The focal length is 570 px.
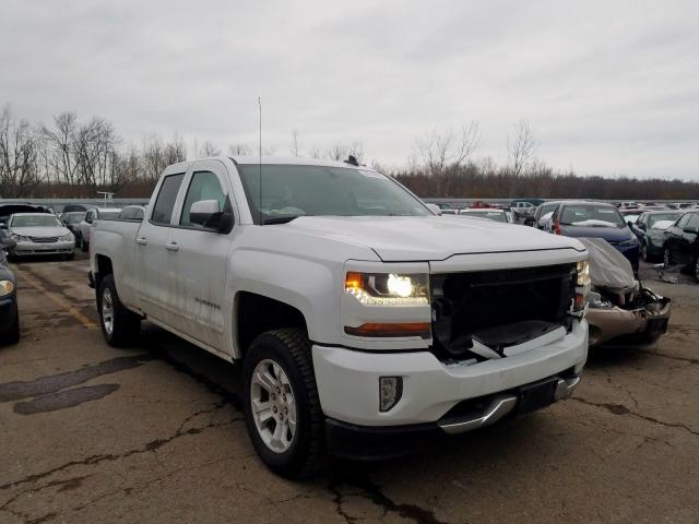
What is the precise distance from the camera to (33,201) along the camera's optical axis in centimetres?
3378

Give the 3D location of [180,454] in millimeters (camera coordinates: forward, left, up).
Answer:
(3547, 1057, -1208)

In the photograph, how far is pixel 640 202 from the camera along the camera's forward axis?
5125 cm

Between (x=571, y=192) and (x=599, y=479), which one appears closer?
(x=599, y=479)

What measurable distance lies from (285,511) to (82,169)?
5816cm

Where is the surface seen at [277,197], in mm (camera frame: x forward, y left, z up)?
(3969, 502, 456)

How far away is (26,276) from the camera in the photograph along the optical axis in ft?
43.1

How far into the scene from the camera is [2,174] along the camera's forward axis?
49.9m

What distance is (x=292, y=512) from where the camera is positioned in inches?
114

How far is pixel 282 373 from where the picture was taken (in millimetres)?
3162

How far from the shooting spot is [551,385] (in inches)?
123

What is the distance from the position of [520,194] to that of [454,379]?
57770mm

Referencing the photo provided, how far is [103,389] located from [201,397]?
915 millimetres

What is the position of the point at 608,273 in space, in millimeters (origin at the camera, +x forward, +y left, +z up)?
(5707, -2615, -116)

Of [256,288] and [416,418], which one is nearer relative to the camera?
[416,418]

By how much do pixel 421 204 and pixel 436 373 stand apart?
7.58 ft

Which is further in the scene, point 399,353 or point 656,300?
point 656,300

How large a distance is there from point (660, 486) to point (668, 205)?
46.1m

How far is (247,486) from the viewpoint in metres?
3.14

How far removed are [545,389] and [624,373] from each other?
2.57 metres

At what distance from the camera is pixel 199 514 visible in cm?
286

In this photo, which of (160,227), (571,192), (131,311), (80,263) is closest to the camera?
(160,227)

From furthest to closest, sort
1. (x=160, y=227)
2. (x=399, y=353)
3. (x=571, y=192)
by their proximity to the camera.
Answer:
(x=571, y=192)
(x=160, y=227)
(x=399, y=353)
